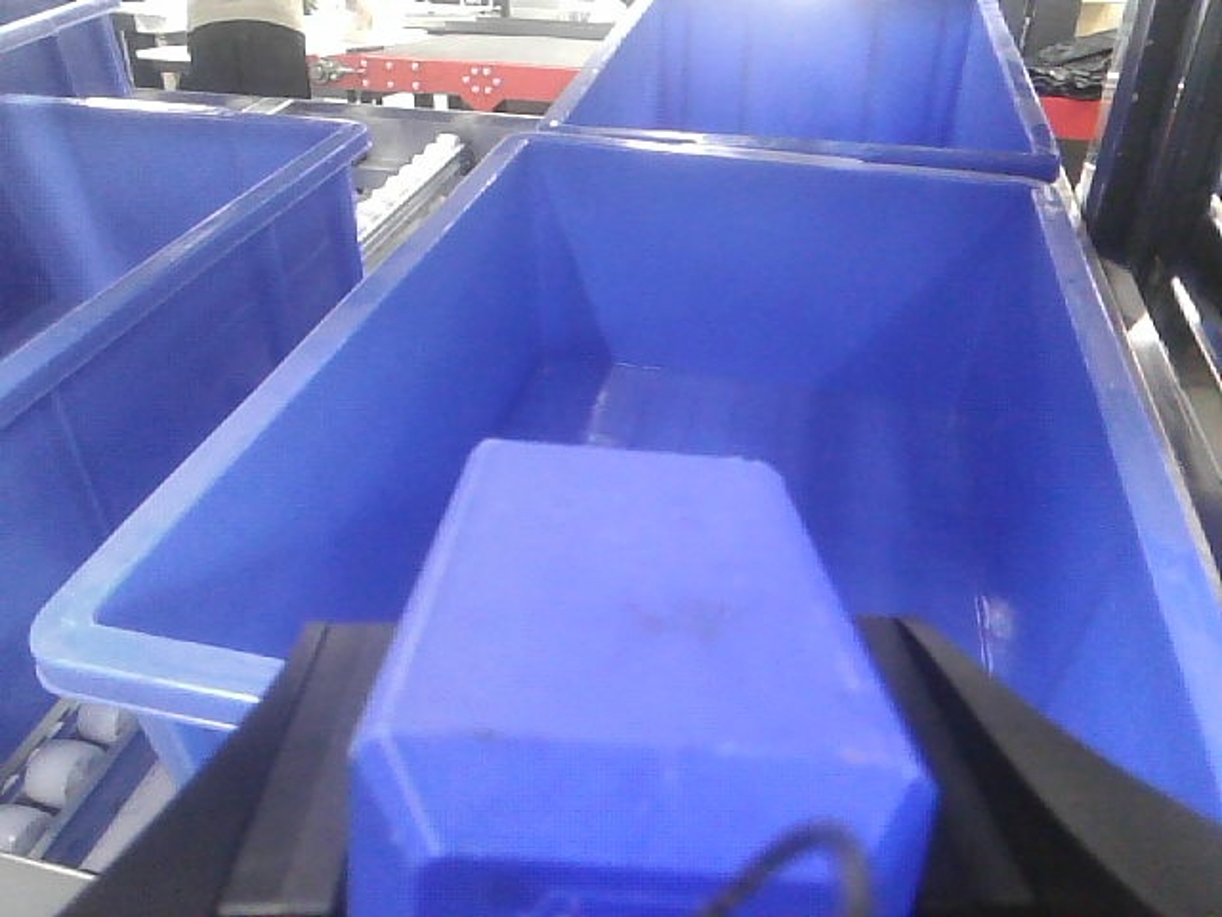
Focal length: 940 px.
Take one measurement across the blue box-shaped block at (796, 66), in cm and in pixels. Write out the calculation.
Real size ≈ 36.0 cm
Endpoints: (604, 47), (1031, 91)
Size in the image = √((1031 - 604)² + (91 - 47)²) = 429 px
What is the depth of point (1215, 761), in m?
0.252
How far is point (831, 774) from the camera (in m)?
0.065
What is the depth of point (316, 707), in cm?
8.9
